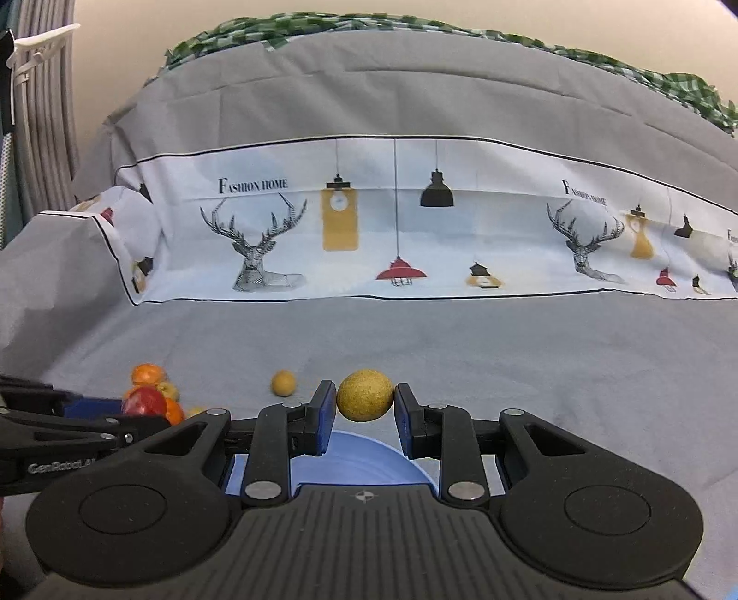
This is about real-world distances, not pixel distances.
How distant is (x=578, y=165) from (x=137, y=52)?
1132mm

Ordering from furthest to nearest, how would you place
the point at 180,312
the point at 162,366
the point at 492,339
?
the point at 180,312 > the point at 492,339 > the point at 162,366

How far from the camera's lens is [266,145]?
1.794 ft

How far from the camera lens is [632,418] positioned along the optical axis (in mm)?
297

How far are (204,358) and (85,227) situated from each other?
0.293m

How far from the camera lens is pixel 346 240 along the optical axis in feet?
1.962

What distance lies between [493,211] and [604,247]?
0.257 m

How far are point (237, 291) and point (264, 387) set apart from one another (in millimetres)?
223

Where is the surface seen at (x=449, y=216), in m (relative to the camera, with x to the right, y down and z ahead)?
(0.147, -0.161, 0.573)

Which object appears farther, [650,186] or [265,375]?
[650,186]

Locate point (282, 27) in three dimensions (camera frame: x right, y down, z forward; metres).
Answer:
(-0.162, -0.567, 0.510)

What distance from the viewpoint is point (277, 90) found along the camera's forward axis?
1.679 feet

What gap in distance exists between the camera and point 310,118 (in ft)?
1.730

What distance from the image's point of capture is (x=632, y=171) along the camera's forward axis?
51.1cm

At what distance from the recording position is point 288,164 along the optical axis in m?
0.559

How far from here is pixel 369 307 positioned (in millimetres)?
494

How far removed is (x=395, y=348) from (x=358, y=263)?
21.6 cm

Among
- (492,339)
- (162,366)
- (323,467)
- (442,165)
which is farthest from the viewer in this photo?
(442,165)

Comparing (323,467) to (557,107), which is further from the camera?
(557,107)

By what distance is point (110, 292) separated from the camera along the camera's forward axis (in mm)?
444

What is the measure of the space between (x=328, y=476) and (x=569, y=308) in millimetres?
441

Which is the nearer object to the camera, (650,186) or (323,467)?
(323,467)

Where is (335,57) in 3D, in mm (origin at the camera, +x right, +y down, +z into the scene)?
(-51, -443, 492)
